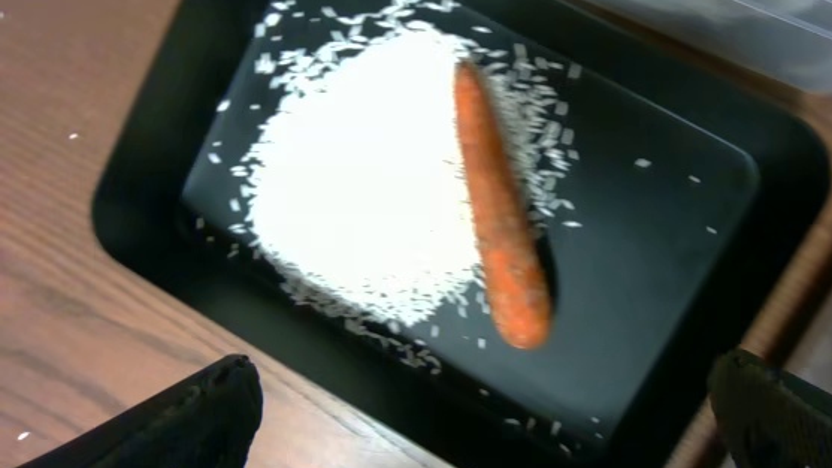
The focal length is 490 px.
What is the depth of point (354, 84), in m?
0.236
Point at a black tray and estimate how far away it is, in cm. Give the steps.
Location: (662, 281)
Edge pixels: (159, 55), (729, 344)
Apparent size = √((729 - 159)² + (344 - 55)²) = 639 px
Actual size ≈ 26.9 cm
Distance from the camera = focal length · actual size / apparent size = 490 · 26.9 / 639 = 20.6 cm
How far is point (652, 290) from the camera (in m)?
0.225
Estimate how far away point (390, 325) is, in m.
0.240
